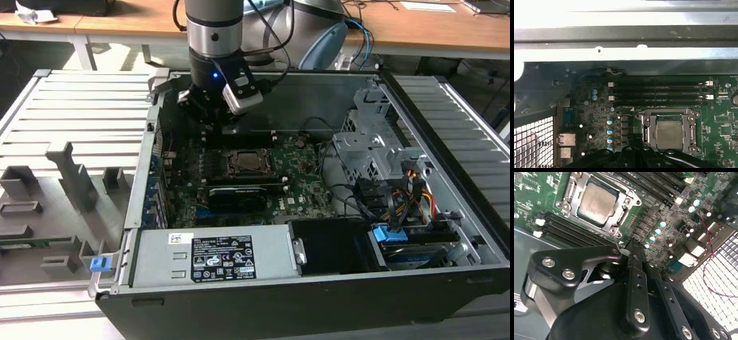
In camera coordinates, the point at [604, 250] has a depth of 10 cm.
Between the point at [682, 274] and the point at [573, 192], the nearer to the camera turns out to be the point at [573, 192].
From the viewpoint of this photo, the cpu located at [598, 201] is 18 cm away.
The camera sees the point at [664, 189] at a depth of 17 cm.
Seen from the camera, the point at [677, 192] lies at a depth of 17 cm.
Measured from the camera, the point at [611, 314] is 7 cm away.
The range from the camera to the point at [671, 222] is 20 cm.
